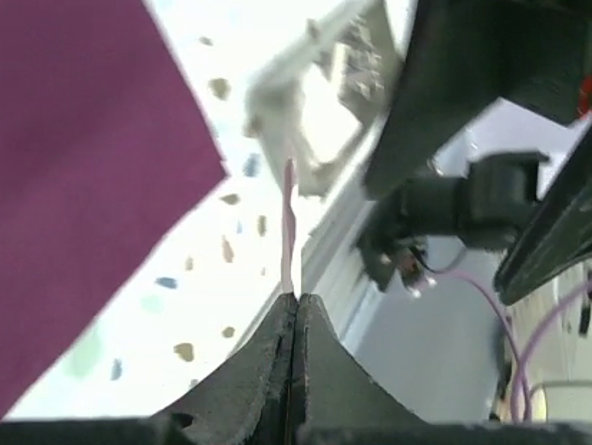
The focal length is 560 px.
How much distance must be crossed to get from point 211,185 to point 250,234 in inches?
2.26

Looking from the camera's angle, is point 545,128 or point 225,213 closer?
point 225,213

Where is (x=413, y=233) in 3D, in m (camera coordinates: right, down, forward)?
(0.120, 0.011, 0.564)

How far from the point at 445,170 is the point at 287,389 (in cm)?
66.4

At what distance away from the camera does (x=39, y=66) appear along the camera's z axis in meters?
0.24

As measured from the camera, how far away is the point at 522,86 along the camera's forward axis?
0.22 metres

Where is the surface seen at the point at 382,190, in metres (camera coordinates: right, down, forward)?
(0.034, -0.013, 0.221)

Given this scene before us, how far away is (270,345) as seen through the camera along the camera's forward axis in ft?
0.34

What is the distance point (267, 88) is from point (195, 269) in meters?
0.13

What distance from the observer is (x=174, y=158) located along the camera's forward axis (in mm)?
310

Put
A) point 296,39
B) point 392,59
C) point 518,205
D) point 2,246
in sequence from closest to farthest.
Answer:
1. point 2,246
2. point 296,39
3. point 518,205
4. point 392,59

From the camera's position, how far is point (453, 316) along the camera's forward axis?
75.0 cm

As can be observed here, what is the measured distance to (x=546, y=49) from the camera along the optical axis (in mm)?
199

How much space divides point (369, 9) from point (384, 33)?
38 mm

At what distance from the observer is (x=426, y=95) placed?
0.21 m

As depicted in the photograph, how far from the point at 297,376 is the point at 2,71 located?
0.665ft

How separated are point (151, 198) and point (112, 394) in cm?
9.9

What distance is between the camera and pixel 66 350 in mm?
257

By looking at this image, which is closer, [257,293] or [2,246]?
[2,246]

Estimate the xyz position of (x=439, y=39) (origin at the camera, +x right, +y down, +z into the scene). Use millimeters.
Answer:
(52, -66, 197)

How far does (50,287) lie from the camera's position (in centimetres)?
25.1

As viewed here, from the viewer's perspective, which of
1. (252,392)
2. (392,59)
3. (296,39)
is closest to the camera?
(252,392)

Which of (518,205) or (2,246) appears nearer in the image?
(2,246)
